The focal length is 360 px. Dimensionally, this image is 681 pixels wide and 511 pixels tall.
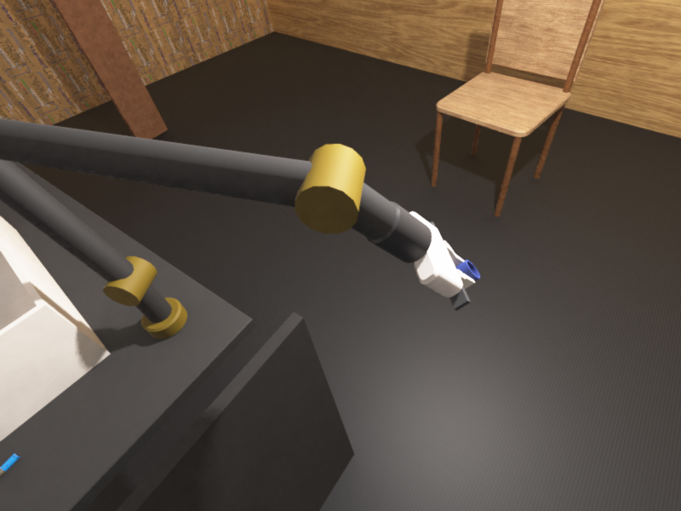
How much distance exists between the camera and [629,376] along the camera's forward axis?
3.982 ft

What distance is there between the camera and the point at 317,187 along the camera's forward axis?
30.9cm

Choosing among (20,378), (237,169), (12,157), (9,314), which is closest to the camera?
(237,169)

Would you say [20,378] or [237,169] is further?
[20,378]

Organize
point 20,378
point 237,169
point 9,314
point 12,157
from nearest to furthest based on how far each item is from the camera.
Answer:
point 237,169 → point 12,157 → point 20,378 → point 9,314

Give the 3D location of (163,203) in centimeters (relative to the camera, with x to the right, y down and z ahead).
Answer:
(-107.2, -31.6, 218.5)

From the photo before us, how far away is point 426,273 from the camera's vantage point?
1.296ft

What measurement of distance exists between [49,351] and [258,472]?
1.331 ft

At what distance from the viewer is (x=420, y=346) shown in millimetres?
1377

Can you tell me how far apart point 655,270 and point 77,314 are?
1959 millimetres

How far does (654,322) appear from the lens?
1327 millimetres

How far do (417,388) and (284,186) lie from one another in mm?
1126

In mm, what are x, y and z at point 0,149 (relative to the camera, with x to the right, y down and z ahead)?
(-367, -114, 390)

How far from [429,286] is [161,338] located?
54.9 centimetres

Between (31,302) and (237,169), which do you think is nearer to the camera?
(237,169)

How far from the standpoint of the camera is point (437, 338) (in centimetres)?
138.9

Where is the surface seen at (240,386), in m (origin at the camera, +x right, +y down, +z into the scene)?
(-0.134, 0.175, 0.486)

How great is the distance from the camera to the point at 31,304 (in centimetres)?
80.1

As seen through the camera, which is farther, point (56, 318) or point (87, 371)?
point (87, 371)

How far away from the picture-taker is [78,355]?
64.7 cm

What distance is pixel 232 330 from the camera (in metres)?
0.70

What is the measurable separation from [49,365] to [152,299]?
0.20m

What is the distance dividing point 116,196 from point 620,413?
107.31 inches
